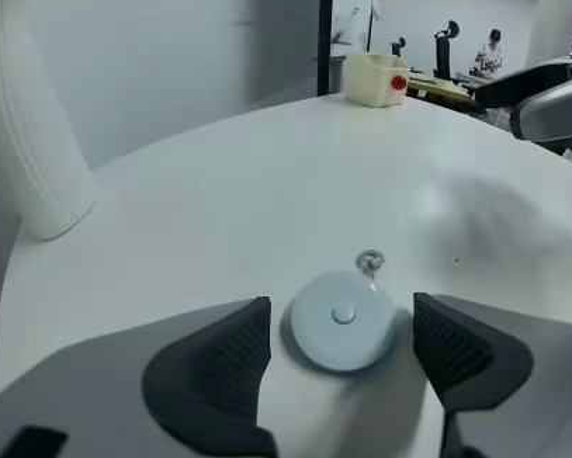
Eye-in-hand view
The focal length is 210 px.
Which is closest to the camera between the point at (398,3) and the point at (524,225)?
The point at (524,225)
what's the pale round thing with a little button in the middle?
it looks like a small retractable tape measure.
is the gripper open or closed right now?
it's open
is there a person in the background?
yes, at the top right
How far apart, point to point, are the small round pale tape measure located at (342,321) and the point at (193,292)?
0.093 m
